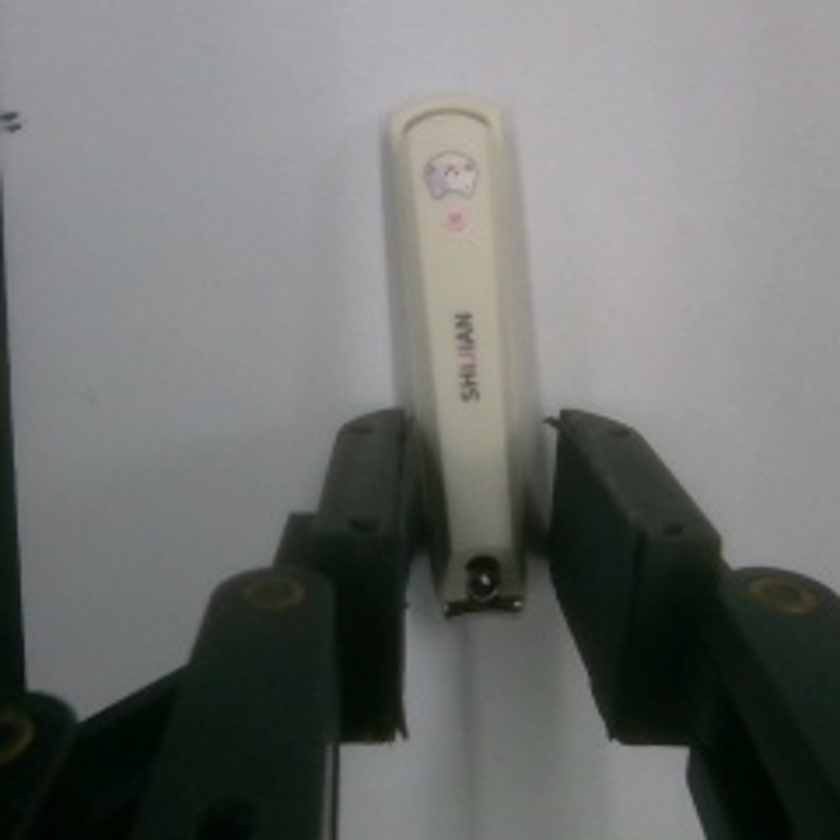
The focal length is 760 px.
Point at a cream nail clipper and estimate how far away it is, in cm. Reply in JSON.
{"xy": [460, 299], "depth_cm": 8.9}
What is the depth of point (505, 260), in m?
0.09
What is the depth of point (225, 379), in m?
0.11
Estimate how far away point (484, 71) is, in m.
0.11
